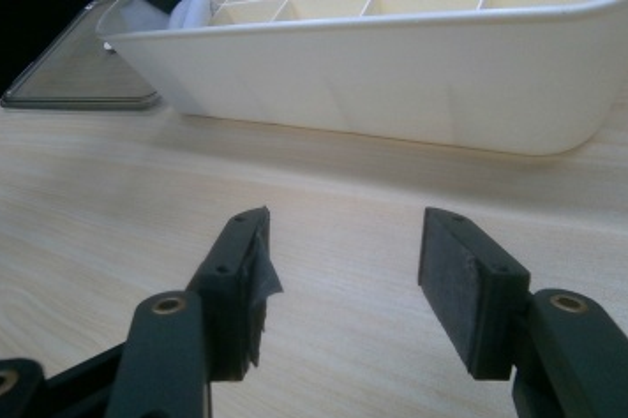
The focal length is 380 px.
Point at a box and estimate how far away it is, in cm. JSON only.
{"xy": [431, 80], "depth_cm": 15.1}
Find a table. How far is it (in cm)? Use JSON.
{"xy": [71, 219], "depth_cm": 27.4}
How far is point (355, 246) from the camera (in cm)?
18.2
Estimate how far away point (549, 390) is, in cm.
6.4
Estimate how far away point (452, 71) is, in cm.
14.2
